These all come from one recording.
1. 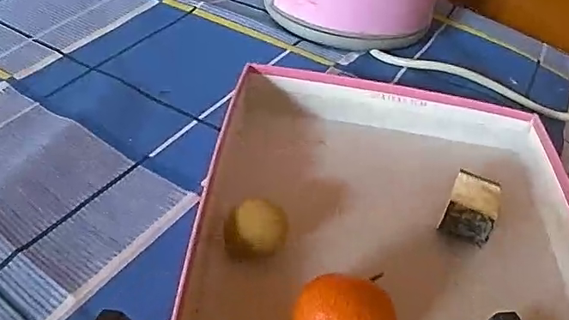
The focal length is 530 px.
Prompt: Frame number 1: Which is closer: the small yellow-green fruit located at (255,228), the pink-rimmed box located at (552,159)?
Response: the small yellow-green fruit

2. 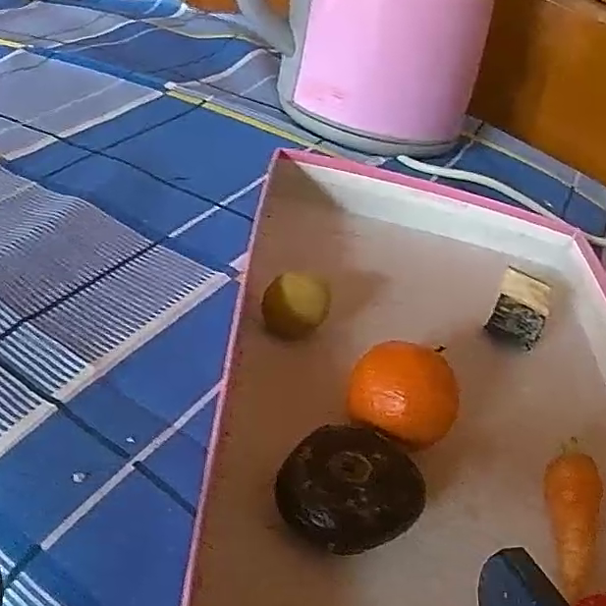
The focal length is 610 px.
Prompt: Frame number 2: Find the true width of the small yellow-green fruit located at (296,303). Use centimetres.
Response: 2.6cm

